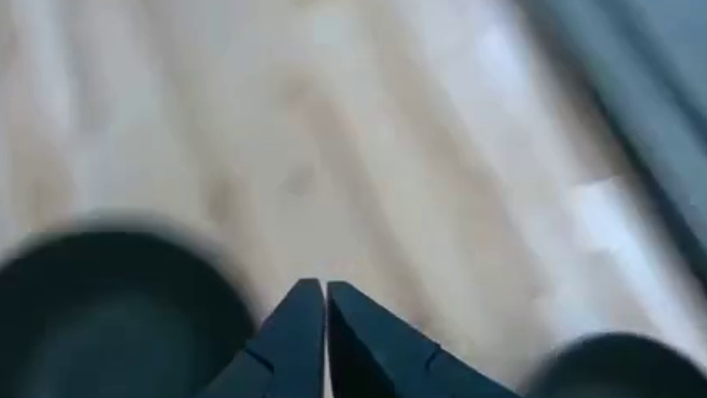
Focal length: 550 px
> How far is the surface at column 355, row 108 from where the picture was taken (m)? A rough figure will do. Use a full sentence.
The distance between the lens and the surface at column 355, row 108 is 0.49 m.
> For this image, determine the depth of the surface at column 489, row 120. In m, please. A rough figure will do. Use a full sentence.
From where the picture was taken, the surface at column 489, row 120 is about 0.51 m away.
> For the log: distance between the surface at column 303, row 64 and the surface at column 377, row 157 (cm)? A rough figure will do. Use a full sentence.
The distance of the surface at column 303, row 64 from the surface at column 377, row 157 is about 11 cm.
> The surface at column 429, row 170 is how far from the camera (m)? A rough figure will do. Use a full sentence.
The surface at column 429, row 170 appears at a camera distance of 0.48 m.
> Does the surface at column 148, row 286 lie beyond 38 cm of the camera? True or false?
false
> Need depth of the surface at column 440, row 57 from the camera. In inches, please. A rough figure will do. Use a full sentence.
Looking through the camera, the surface at column 440, row 57 is about 21 in away.
